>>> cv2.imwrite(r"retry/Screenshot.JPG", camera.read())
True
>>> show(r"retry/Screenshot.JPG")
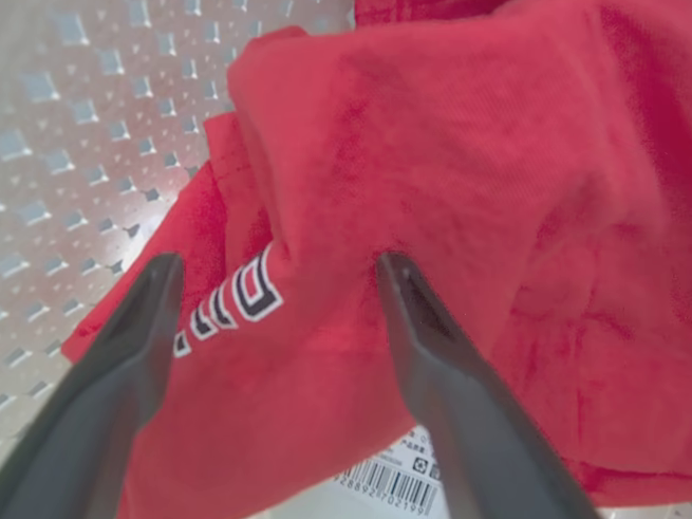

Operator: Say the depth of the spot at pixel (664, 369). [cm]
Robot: 12.8
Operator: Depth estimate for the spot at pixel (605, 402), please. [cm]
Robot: 13.1
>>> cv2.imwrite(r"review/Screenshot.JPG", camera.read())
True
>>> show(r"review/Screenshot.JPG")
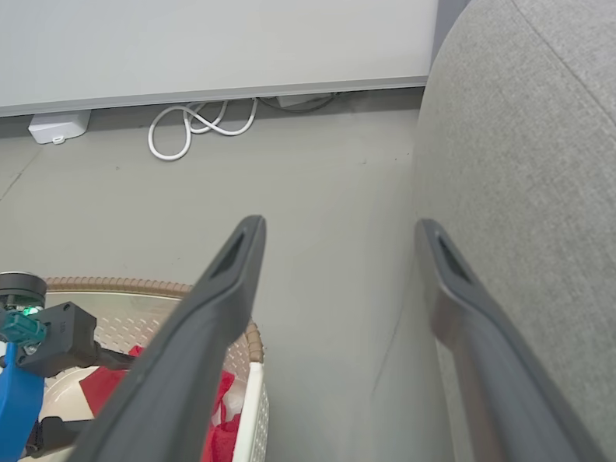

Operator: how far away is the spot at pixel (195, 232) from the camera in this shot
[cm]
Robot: 57.2
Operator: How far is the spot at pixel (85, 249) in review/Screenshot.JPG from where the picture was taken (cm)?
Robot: 57.3
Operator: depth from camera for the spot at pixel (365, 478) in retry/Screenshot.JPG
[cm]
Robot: 18.9
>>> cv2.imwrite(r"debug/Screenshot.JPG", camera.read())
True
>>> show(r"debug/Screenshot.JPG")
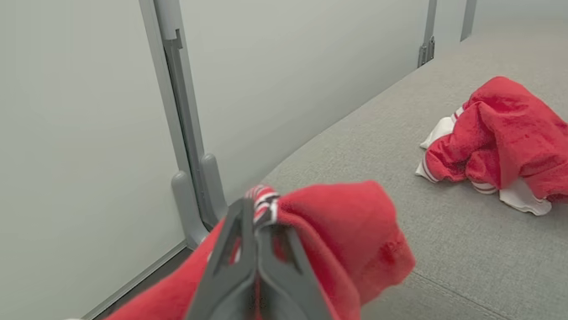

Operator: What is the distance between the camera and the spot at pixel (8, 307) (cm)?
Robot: 60.5
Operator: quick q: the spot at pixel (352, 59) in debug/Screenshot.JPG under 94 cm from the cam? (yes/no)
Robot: No.
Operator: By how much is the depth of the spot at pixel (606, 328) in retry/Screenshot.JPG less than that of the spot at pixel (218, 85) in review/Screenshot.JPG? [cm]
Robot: 52.8
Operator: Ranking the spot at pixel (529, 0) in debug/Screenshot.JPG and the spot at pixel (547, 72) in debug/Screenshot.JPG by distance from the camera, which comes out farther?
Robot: spot at pixel (529, 0) in debug/Screenshot.JPG
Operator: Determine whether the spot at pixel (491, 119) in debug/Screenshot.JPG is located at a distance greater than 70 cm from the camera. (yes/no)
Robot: No.
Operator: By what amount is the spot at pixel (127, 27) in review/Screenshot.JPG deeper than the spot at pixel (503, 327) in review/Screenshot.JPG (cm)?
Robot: 51.1
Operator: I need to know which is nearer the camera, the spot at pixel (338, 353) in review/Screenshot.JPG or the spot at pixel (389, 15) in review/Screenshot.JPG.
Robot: spot at pixel (338, 353) in review/Screenshot.JPG
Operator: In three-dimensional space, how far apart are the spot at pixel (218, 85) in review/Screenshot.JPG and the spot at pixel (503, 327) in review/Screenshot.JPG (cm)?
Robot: 67.4
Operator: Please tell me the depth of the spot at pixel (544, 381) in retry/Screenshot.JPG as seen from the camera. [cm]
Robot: 13.2
